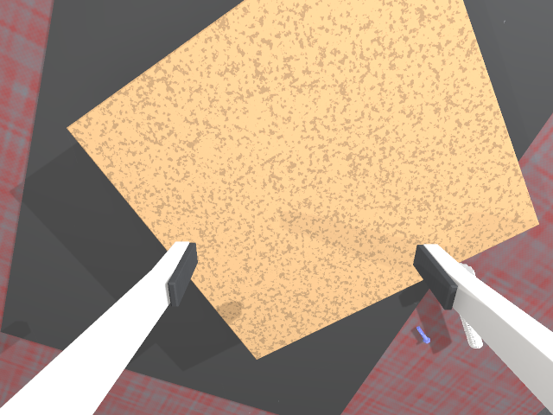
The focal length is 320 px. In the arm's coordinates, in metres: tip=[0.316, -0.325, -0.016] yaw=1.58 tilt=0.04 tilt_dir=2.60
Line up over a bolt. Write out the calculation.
Bolt: at (423, 335)
Spot straight below the gripper: (296, 205)
Error right in the picture ≈ 0.110 m
Error up in the picture ≈ -0.128 m
Picture right, in the arm's axes = (cos(yaw), sin(yaw)) = (cos(1.58), sin(1.58)) = (-0.009, 1.000)
Picture up, in the arm's axes = (-sin(yaw), cos(yaw)) = (-1.000, -0.009)
Move = error right · picture right + error up · picture up = 0.110 · (-0.009, 1.000) + (-0.128) · (-1.000, -0.009) = (0.127, 0.111) m
Goal = tip + move = (0.316, -0.325) + (0.127, 0.111) = (0.443, -0.214) m
Distance to move = √(0.127² + 0.111²) = 0.169 m
Lined up to begin with (within 0.02 m)? 0.169 ≥ 0.02, so no
